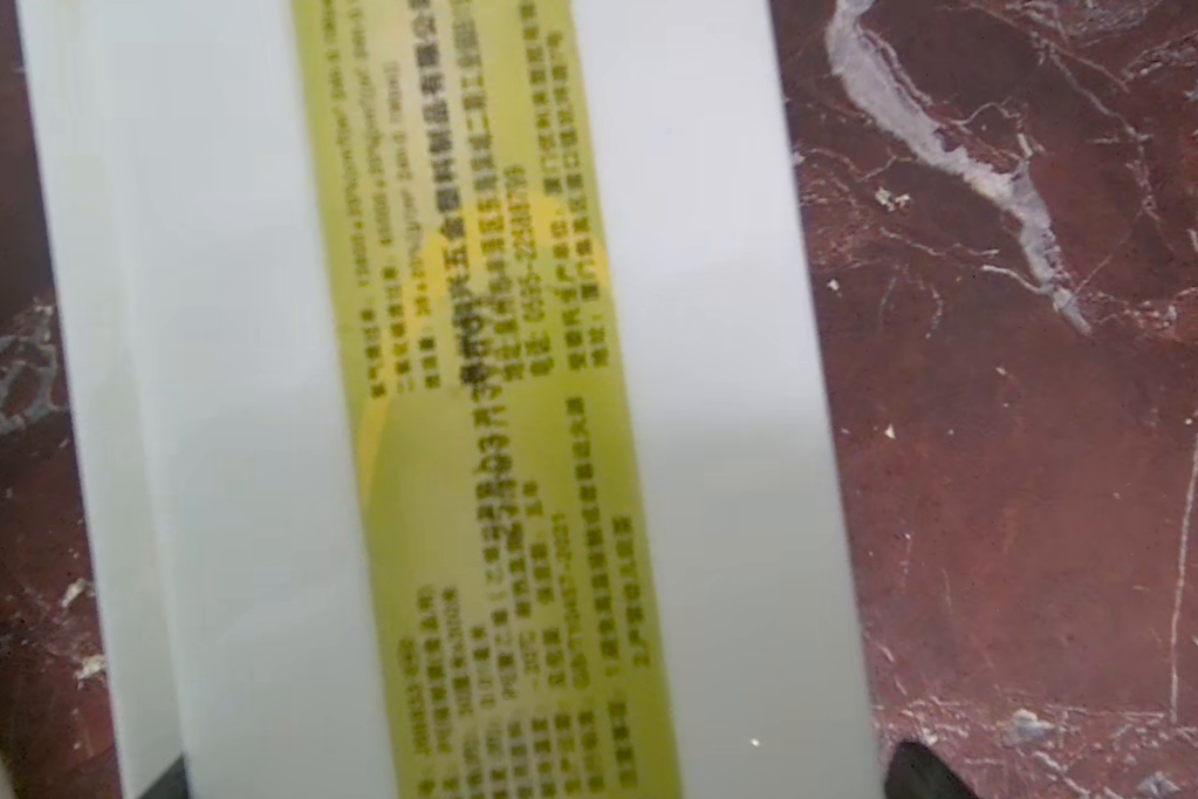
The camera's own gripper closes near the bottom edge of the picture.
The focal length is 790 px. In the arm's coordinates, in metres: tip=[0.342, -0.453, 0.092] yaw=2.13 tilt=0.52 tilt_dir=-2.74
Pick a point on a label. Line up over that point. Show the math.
Label: at (526, 696)
Going straight down, the gripper lands at: (551, 775)
Offset right in the image ≈ -0.005 m
Offset up in the image ≈ 0.013 m
Image right, in the arm's axes = (cos(yaw), sin(yaw)) = (cos(2.13), sin(2.13)) = (-0.531, 0.848)
Image up, in the arm's axes = (-sin(yaw), cos(yaw)) = (-0.848, -0.531)
Move = offset right × image right + offset up × image up = -0.005 × (-0.531, 0.848) + 0.013 × (-0.848, -0.531) = (-0.008, -0.011) m
New position = tip + move = (0.342, -0.453) + (-0.008, -0.011) = (0.334, -0.464) m
Distance to move = √((-0.008)² + (-0.011)²) = 0.014 m
Lined up before moving (within 0.02 m)? 0.014 < 0.02, so yes
